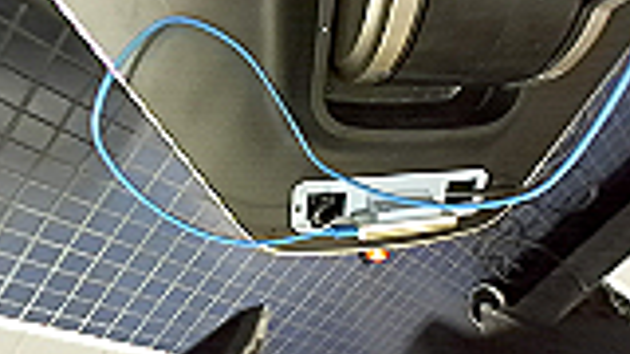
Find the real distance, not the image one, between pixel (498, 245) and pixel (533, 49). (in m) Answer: Approximately 0.924 metres.
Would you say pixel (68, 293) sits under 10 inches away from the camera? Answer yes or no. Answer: No.
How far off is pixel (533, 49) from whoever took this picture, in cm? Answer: Approximately 25.9 centimetres.
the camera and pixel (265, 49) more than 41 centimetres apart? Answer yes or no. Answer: No.
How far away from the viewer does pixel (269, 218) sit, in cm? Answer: Approximately 34.3 centimetres.
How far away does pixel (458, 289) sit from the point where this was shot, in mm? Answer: Approximately 1090 millimetres.
